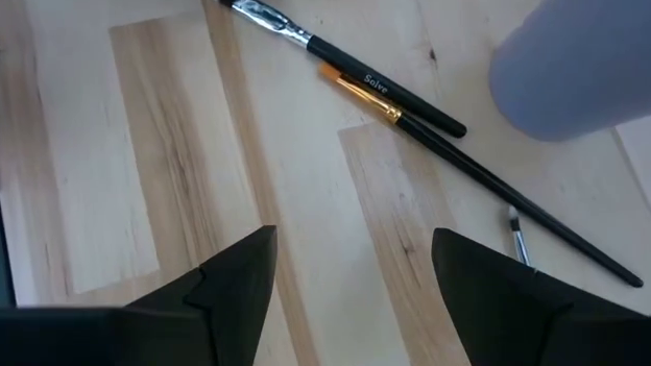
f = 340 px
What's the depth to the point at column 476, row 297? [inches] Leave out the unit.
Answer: 3.2
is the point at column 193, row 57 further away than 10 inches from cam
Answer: no
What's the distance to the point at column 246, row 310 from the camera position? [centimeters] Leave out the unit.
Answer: 7.8
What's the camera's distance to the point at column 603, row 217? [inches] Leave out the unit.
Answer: 6.2
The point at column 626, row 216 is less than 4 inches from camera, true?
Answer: no
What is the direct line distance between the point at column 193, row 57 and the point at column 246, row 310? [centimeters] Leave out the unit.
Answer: 12.2
